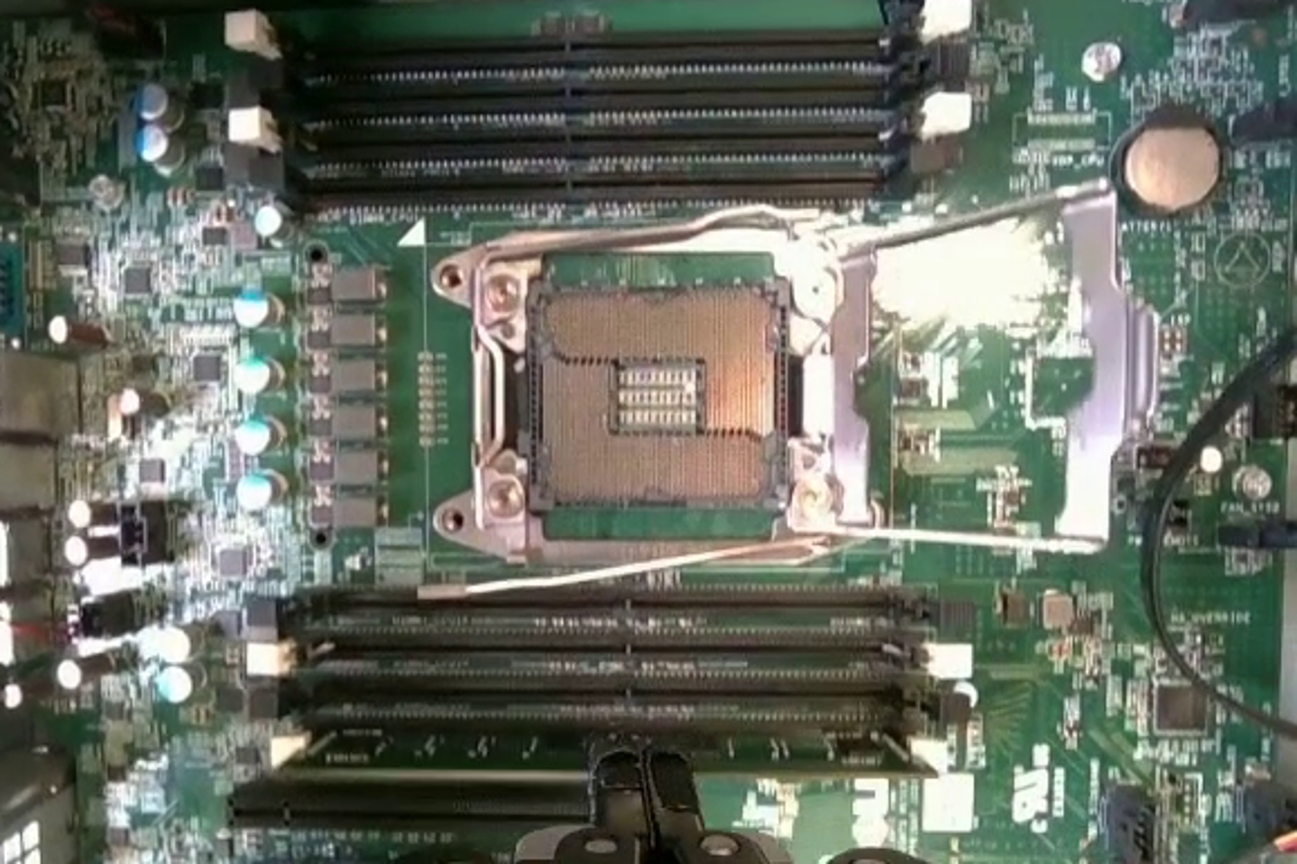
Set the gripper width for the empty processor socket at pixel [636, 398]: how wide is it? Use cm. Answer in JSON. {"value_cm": 5.7}
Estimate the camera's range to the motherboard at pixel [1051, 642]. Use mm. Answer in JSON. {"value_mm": 202}
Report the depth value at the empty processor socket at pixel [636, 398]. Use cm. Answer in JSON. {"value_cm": 20.2}
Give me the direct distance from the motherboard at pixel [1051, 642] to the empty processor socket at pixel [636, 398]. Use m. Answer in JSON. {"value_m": 0.111}
